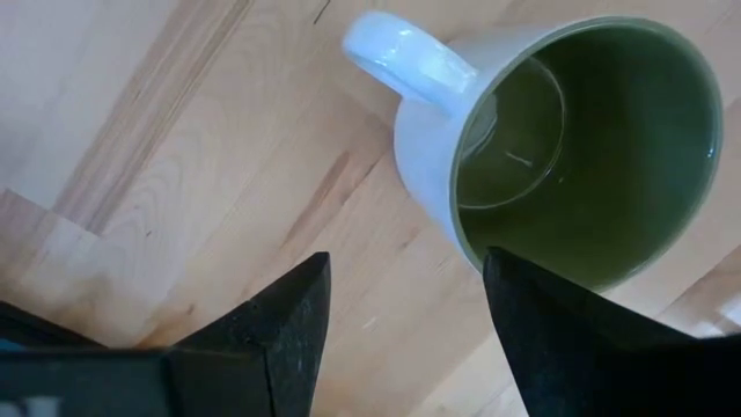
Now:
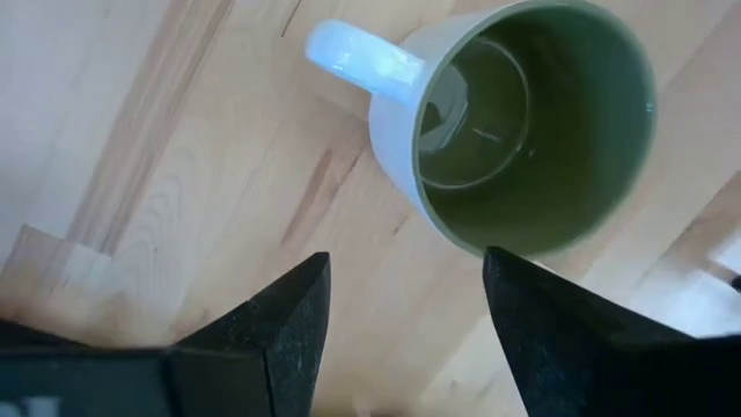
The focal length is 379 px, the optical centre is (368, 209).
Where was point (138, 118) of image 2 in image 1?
[147, 91]
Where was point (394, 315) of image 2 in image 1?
[390, 332]
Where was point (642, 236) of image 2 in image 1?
[655, 281]
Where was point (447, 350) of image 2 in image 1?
[440, 374]
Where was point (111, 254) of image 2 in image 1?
[98, 233]
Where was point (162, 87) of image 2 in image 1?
[178, 60]
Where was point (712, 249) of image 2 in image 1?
[723, 304]
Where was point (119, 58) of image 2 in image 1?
[135, 23]
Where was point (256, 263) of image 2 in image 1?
[253, 261]
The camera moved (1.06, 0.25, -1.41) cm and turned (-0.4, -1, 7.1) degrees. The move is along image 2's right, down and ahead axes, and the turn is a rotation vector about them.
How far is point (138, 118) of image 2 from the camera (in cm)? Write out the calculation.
Match in image 1: (147, 91)
Lens distortion: small
Without the rotation = (147, 91) rotated by (0.4, 1, -7.1) degrees = (142, 117)
Parallax in x = 142 - 138 = 4 px, too small to triangulate
Depth: about 19.3 cm
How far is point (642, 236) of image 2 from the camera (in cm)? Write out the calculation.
Match in image 1: (655, 281)
Lens distortion: small
Without the rotation = (655, 281) rotated by (0.4, 1, -7.1) degrees = (672, 242)
Parallax in x = 672 - 642 = 30 px
Pixels from centre = 672 - 368 = 304 px
Depth = (focal length * move right - pixels from centre * move ahead) / parallax = (379 * 1.06 - 304 * (-1.41)) / 30 = (401.74 - (-428.64)) / 30 = 830.38 / 30 = 27.7 cm
